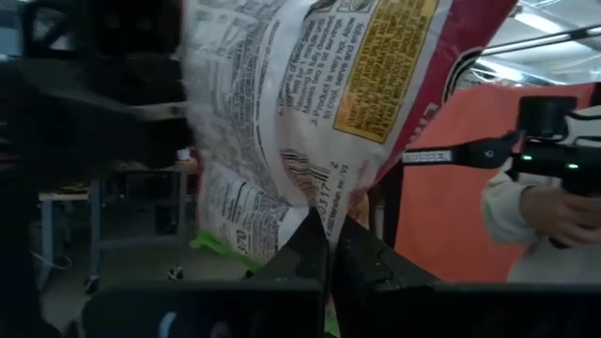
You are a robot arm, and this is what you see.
Along the camera's depth axis, how much farther is point (39,148) than point (358,199)? Round it.
Answer:
5 cm
How far from the camera would you say point (45,275) is? Round it.
Answer:
237 cm
Give me the depth of point (417,37). Round it.
Answer:
8 cm
In terms of distance from the camera, does point (381,147) exceed point (110,273)? Write 1 for yes and 0 for no.
Answer:
0
